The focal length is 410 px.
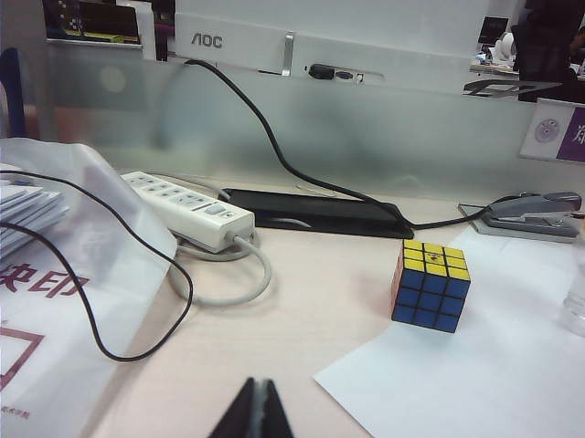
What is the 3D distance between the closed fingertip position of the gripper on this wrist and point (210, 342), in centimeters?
25.2

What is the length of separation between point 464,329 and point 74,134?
57.2 centimetres

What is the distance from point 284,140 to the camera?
0.62 metres

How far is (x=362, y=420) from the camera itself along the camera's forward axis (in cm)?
28.2

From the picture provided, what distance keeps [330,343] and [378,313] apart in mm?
67

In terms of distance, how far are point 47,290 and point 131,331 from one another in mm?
78

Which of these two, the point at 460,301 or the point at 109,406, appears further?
the point at 460,301

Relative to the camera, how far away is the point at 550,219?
593 mm

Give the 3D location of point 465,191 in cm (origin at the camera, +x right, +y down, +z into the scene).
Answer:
(26.6, -4.6, 66.8)

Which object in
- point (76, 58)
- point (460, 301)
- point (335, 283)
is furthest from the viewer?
point (76, 58)

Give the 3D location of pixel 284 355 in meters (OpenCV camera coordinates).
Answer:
(-0.012, 0.107, 0.327)

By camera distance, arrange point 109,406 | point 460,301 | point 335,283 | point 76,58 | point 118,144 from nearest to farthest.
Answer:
point 109,406 → point 460,301 → point 335,283 → point 76,58 → point 118,144

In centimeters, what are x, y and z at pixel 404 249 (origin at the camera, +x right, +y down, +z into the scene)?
(9.8, 2.8, 38.9)

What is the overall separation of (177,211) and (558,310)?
1.340 feet

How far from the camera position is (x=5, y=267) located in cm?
33.4

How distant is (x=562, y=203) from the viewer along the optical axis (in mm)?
572

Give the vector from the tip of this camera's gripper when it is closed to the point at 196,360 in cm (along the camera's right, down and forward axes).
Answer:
(-6.8, 6.8, 21.8)

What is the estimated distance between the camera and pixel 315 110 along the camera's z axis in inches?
23.66

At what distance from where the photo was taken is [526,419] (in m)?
0.30

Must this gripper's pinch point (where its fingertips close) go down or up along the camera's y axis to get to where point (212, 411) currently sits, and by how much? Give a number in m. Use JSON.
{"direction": "down", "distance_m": 0.089}

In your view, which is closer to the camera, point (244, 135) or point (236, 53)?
point (244, 135)

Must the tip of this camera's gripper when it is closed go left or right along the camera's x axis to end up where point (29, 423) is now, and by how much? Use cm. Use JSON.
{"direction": "left", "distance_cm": 14.4}

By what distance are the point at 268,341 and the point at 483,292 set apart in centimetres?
24.4

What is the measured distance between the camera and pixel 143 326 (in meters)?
0.34

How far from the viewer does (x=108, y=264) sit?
1.155ft

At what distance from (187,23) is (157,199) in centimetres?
45.0

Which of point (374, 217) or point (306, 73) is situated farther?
point (306, 73)
